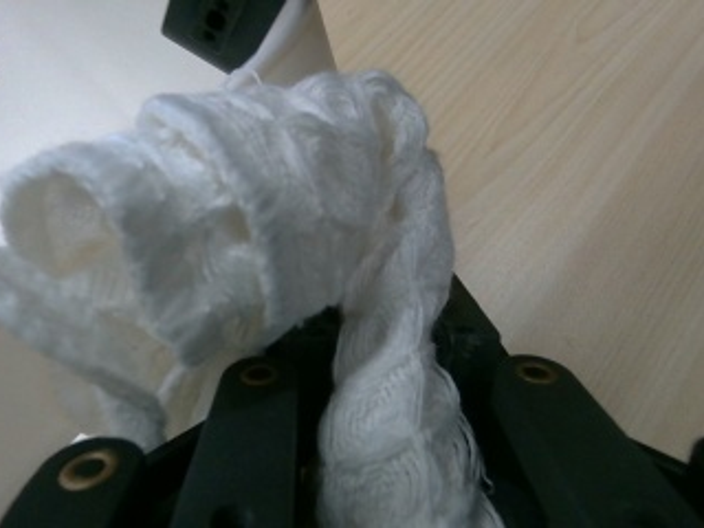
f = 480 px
Please determine how far apart the surface at (452, 172) and the surface at (20, 139) are.
9.4 inches
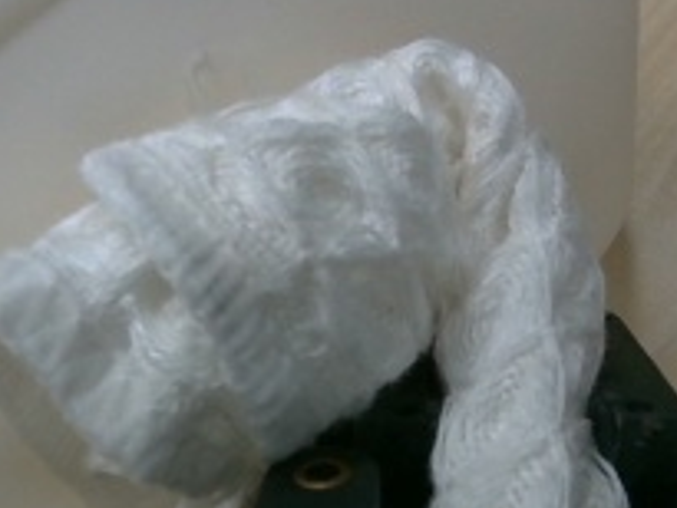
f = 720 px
Please determine how far apart the white knitted cloth seen at (295, 321) and the surface at (173, 466) are.
0.8 inches
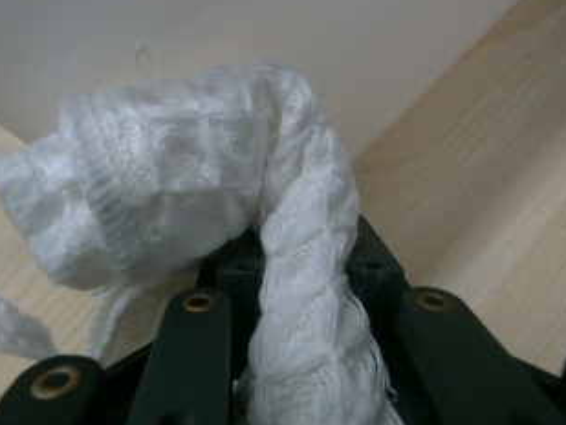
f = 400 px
Please determine how far apart the surface at (240, 341) and the surface at (365, 116) are.
4.7 inches
